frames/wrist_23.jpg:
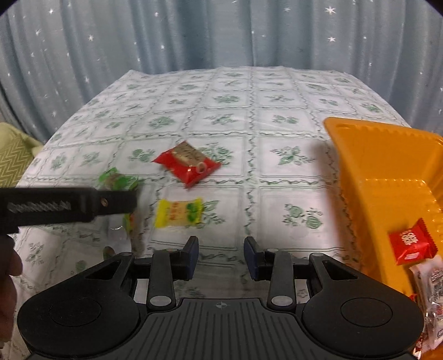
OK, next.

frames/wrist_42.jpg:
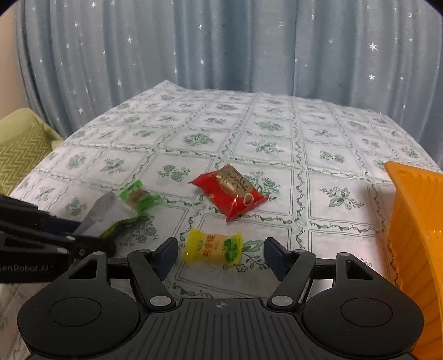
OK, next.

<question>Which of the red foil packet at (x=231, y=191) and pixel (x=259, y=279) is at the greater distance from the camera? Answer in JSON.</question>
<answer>{"value": "red foil packet at (x=231, y=191)"}</answer>
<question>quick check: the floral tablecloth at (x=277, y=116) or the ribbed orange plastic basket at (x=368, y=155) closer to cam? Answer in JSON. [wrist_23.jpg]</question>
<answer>{"value": "ribbed orange plastic basket"}</answer>
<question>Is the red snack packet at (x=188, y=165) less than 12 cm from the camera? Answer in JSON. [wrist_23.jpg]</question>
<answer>{"value": false}</answer>
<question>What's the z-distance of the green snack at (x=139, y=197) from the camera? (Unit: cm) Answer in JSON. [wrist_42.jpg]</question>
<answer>{"value_cm": 20.3}</answer>
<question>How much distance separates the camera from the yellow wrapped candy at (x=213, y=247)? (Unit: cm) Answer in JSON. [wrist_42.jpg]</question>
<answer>{"value_cm": 16.1}</answer>
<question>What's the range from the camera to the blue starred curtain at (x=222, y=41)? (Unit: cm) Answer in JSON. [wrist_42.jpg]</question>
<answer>{"value_cm": 55.0}</answer>
